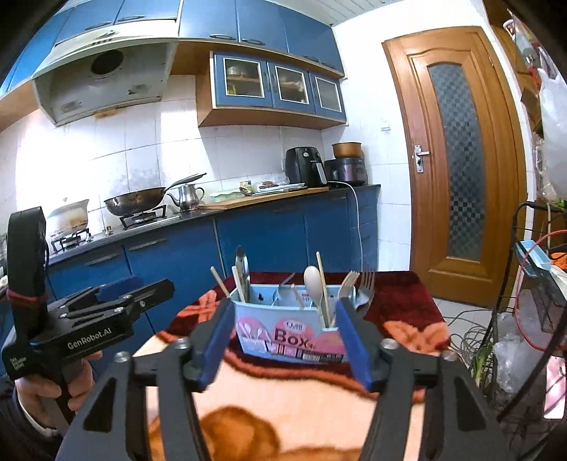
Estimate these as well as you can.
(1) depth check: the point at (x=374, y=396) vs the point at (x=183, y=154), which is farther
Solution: The point at (x=183, y=154).
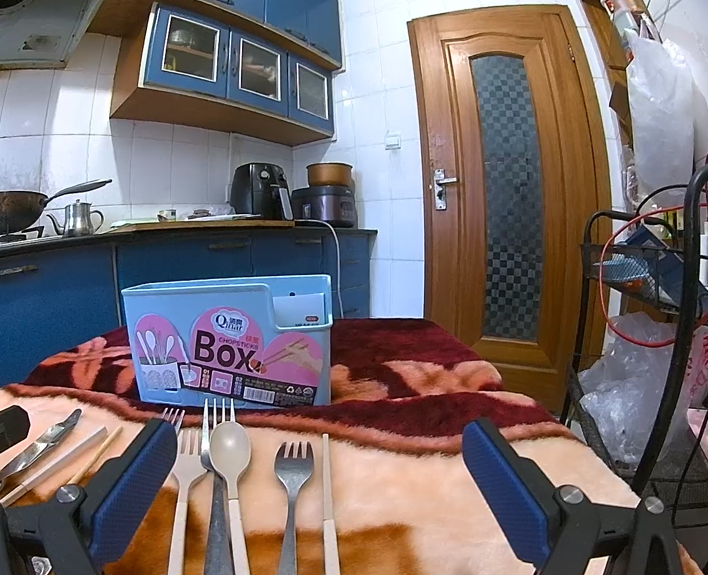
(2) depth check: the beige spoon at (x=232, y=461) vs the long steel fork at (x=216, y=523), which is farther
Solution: The beige spoon.
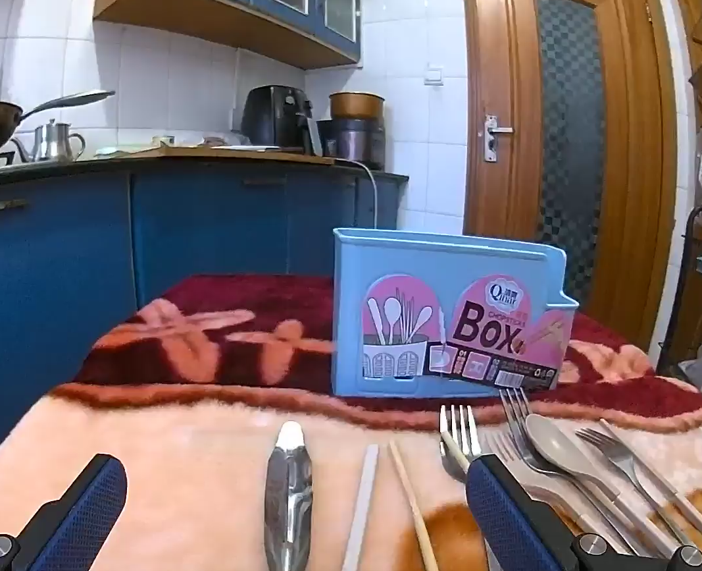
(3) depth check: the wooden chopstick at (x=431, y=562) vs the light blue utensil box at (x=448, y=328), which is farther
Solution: The light blue utensil box.
